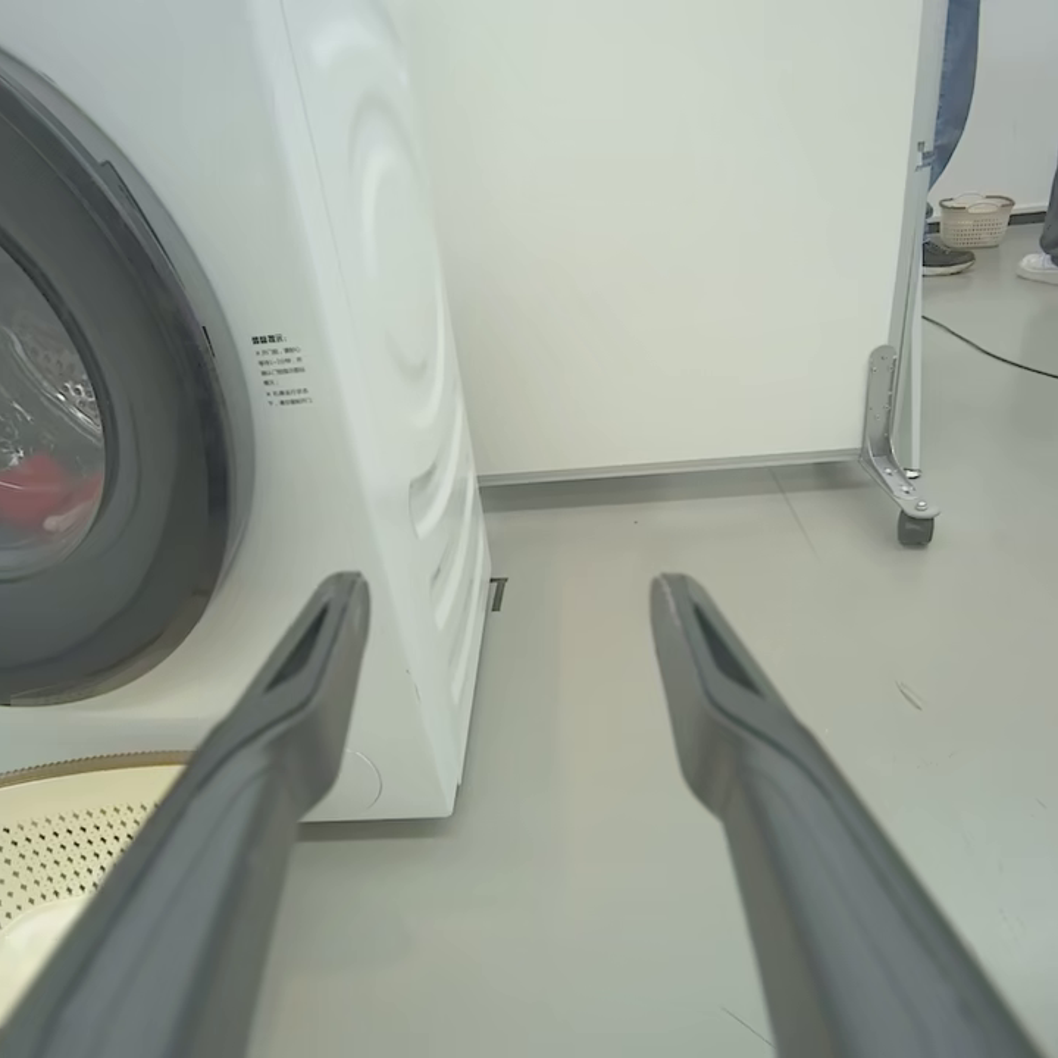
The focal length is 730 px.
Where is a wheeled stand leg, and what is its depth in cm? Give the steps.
Position in the image: (901, 482)
Edge pixels: (868, 364), (914, 545)
Apparent size = sqrt((914 - 868)^2 + (545 - 364)^2) = 187 px
True size ≈ 26.3 cm
Depth = focal length * true size / apparent size = 730 * 26.3 / 187 = 102.7 cm
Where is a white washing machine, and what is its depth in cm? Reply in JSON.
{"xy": [0, 306], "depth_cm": 48.9}
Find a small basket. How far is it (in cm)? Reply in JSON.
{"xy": [0, 857], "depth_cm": 62.2}
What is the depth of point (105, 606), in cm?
52.3
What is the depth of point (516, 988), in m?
0.554
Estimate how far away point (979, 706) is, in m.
0.731
